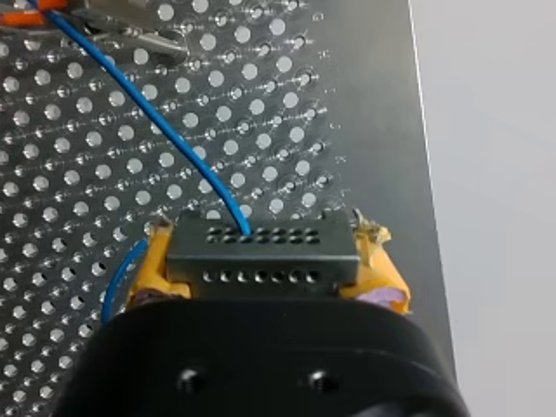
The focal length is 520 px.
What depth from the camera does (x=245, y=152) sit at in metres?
0.31

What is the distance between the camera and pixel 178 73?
30.3 cm

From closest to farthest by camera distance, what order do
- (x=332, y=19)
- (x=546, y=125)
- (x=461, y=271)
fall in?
(x=332, y=19) → (x=546, y=125) → (x=461, y=271)

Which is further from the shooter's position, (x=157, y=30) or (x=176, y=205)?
(x=176, y=205)

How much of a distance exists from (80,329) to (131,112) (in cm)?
14.9

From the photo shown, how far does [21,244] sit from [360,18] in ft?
0.82

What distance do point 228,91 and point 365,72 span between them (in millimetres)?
80

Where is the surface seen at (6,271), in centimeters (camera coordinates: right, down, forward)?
(-17.7, 4.1, 33.4)

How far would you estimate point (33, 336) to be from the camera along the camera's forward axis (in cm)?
34.5

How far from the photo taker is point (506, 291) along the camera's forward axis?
0.34m

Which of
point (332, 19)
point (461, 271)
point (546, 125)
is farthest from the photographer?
point (461, 271)

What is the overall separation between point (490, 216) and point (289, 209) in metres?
0.12

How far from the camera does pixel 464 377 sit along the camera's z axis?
13.87 inches

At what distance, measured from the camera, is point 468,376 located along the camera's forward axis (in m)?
0.35

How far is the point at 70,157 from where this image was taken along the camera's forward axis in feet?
1.04

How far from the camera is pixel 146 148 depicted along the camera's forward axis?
31.5 centimetres

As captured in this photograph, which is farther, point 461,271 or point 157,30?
point 461,271

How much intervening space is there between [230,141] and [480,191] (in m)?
0.16

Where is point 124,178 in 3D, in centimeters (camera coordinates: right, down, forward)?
(-9.5, -1.9, 31.8)

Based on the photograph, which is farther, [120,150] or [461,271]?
[461,271]

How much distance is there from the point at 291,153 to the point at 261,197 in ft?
0.11

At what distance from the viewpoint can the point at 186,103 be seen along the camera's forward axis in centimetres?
30.7

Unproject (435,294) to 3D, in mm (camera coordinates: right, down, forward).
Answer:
(98, 54, 330)
